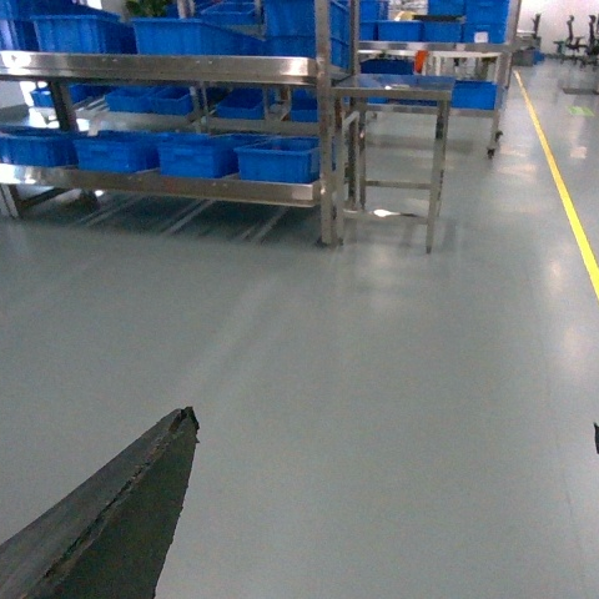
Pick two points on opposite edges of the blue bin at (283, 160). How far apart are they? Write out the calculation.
Physical size ≈ 38.4 cm
Edge pixels: (238, 160), (318, 160)
Apparent size = 318 − 238 = 80 px
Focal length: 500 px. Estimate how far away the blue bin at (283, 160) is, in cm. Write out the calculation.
Depth = focal length × physical size ÷ apparent size = 500 × 38.4 ÷ 80 = 240.0 cm
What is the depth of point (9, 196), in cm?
288.8
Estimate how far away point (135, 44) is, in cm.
243.0
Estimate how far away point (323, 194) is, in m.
2.483
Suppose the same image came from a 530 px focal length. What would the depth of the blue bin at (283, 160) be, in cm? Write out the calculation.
Depth = focal length × physical size ÷ apparent size = 530 × 38.4 ÷ 80 = 254.4 cm
